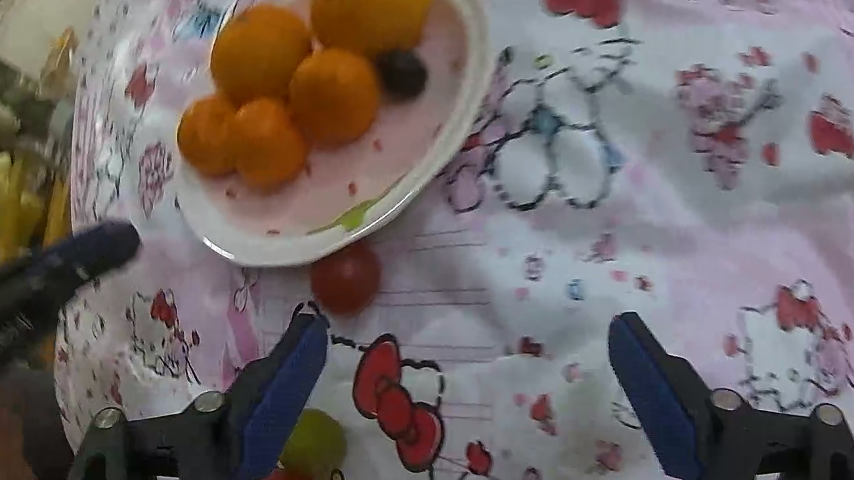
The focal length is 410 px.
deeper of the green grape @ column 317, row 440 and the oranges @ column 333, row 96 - The oranges
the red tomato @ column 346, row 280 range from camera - 158 millimetres
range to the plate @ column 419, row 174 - 157 millimetres
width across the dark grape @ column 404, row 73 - 23 millimetres
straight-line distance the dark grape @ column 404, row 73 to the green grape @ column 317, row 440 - 170 millimetres
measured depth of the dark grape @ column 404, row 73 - 185 millimetres
